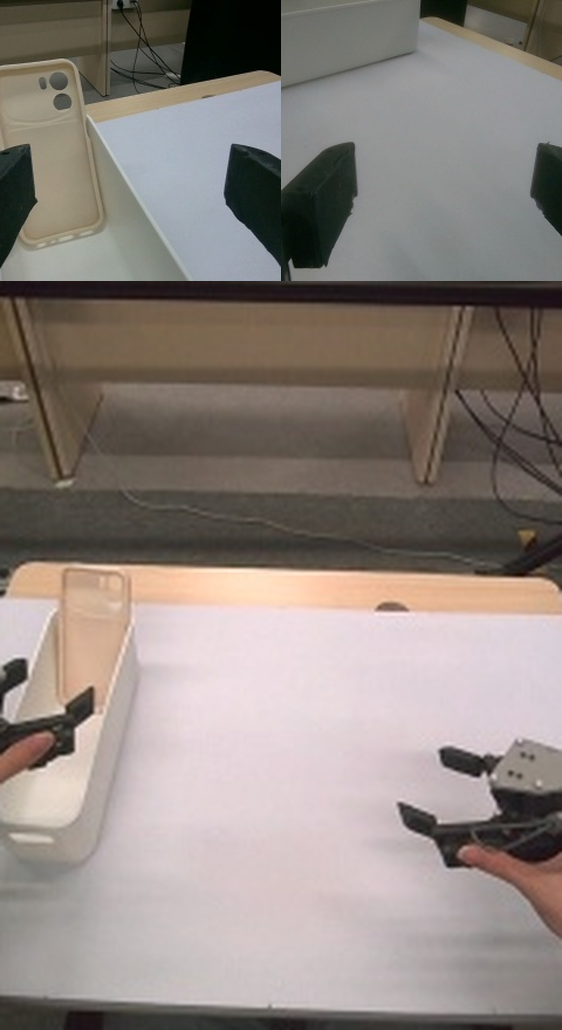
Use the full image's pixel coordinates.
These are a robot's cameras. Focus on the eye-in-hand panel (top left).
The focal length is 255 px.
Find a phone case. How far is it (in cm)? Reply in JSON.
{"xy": [48, 145], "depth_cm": 24.7}
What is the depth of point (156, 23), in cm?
169.6
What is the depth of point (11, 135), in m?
0.24
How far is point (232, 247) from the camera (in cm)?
24.8
